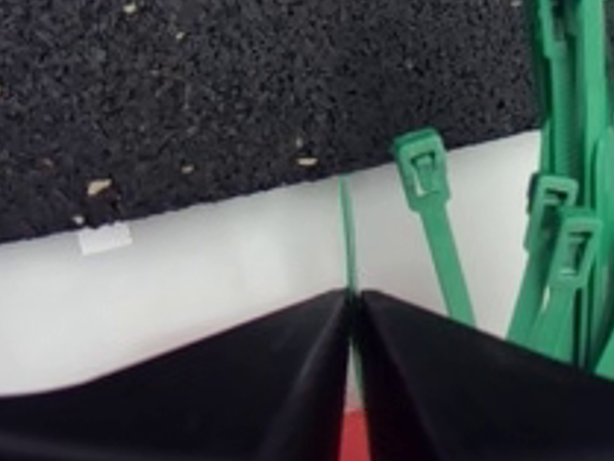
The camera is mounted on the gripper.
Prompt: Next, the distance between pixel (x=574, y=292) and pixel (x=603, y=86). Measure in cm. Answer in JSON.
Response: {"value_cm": 4.0}

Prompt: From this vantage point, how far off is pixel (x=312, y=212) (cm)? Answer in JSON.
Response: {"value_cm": 19.7}

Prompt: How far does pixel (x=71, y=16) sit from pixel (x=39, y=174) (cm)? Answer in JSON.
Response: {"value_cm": 4.2}

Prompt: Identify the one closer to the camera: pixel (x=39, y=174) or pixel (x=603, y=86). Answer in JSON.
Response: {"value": "pixel (x=603, y=86)"}

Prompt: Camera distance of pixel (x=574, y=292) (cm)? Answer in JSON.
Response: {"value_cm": 12.3}

